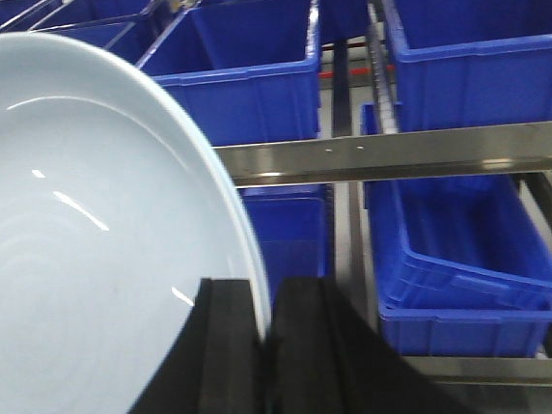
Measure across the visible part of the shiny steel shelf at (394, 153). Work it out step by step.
Actual span ≈ 8.4 cm
Endpoints: (393, 134), (396, 178)
Span in the image = sqrt((396 - 393)^2 + (178 - 134)^2) = 44 px
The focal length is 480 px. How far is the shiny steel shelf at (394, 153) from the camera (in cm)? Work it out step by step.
Depth = focal length * actual span / span in the image = 480 * 8.4 / 44 = 91.6 cm
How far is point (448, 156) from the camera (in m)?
0.84
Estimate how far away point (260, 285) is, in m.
0.11
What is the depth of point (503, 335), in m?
1.02
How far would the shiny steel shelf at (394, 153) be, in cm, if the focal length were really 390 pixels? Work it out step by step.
Depth = focal length * actual span / span in the image = 390 * 8.4 / 44 = 74.5 cm
